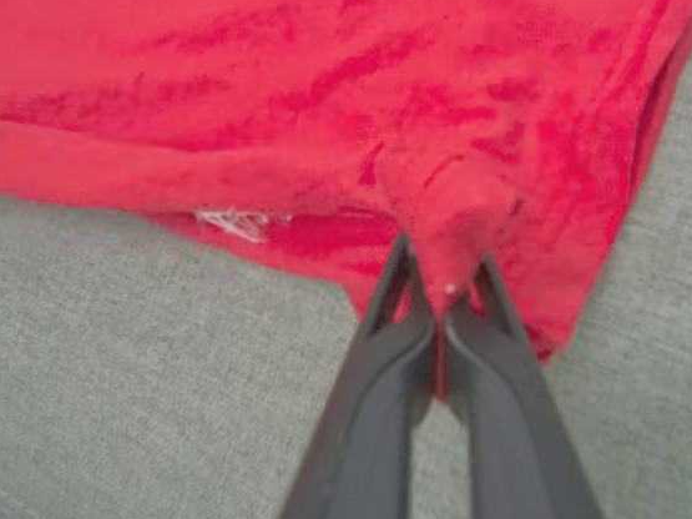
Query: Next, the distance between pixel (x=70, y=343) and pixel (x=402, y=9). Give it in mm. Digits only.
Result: 139
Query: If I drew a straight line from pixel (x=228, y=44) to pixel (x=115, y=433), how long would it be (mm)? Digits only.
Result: 118
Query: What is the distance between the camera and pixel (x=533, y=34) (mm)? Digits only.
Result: 160
